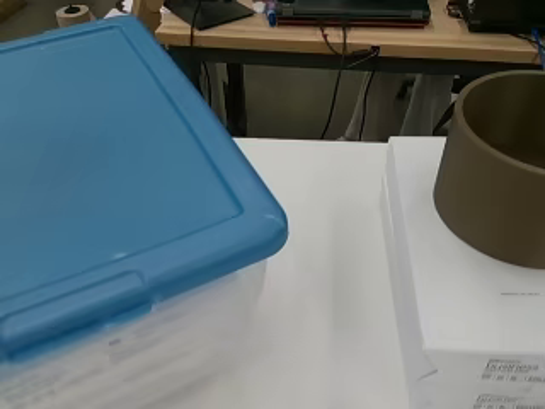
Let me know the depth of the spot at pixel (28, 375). 34.5cm.
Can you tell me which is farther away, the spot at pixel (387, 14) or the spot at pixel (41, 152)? The spot at pixel (387, 14).
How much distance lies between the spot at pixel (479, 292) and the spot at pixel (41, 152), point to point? 37.6cm.
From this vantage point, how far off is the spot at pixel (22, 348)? 29.2cm.
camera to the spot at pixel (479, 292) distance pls 44.4cm.
